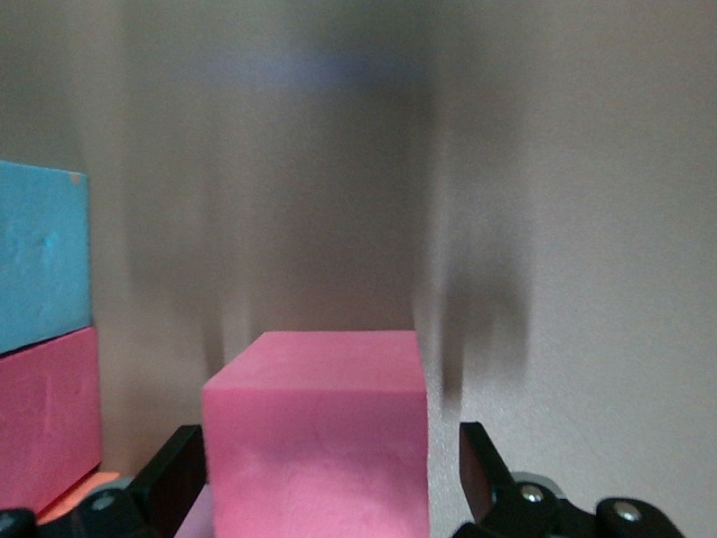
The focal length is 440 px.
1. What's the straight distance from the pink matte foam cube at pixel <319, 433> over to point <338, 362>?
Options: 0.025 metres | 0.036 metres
0.025 metres
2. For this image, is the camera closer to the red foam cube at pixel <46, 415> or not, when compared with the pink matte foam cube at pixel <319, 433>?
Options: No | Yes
No
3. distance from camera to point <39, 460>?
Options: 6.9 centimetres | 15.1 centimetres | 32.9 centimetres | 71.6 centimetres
15.1 centimetres
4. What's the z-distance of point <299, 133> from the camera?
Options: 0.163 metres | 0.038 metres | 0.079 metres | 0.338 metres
0.163 metres
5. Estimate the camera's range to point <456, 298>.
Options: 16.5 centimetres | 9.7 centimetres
16.5 centimetres
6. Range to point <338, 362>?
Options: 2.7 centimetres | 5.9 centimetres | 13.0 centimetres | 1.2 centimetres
13.0 centimetres
